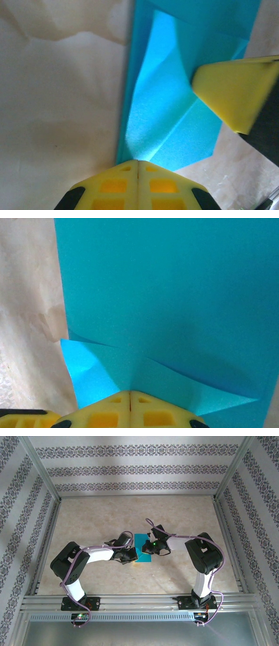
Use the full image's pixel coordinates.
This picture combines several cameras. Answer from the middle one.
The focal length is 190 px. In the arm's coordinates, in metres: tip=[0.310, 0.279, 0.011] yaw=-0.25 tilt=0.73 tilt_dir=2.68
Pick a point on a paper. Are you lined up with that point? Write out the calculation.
Paper: at (166, 285)
Spot straight below the gripper: (130, 399)
Offset right in the image ≈ 0.017 m
Offset up in the image ≈ 0.057 m
Image right, in the arm's axes = (cos(yaw), sin(yaw)) = (cos(-0.25), sin(-0.25)) = (0.969, -0.247)
Image up, in the arm's axes = (-sin(yaw), cos(yaw)) = (0.247, 0.969)
Move = offset right × image right + offset up × image up = 0.017 × (0.969, -0.247) + 0.057 × (0.247, 0.969) = (0.031, 0.051) m
Target = tip + move = (0.310, 0.279) + (0.031, 0.051) = (0.341, 0.330) m
Length of the move = √(0.031² + 0.051²) = 0.060 m
Lined up (within 0.02 m)? 0.060 ≥ 0.02, so no
